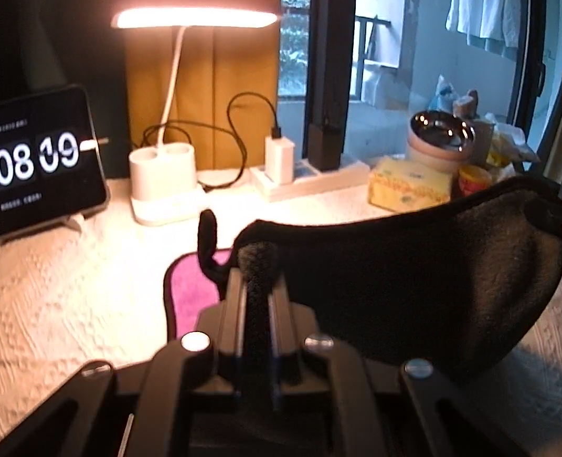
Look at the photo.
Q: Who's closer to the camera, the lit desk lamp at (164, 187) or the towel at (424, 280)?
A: the towel
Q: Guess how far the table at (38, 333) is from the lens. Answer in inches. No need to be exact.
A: 9 in
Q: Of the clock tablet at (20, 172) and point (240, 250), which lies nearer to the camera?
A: point (240, 250)
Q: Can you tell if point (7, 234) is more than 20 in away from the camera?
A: no
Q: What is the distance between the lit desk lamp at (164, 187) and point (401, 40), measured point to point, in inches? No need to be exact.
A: 88 in
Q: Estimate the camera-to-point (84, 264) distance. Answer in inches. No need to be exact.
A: 12 in
